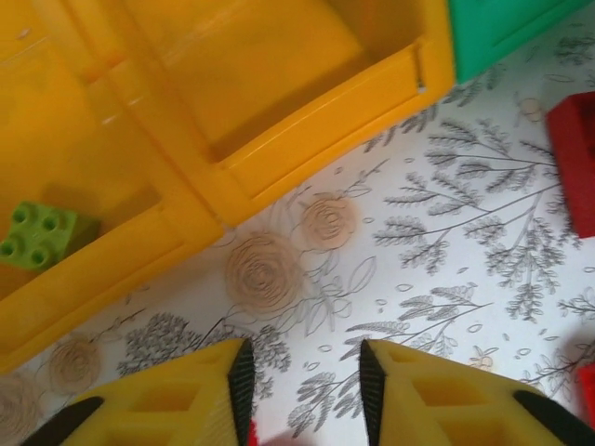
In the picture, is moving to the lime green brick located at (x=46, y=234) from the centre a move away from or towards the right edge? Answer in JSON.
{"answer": "away from"}
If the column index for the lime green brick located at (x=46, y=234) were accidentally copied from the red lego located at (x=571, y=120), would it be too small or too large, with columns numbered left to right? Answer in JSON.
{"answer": "too large"}
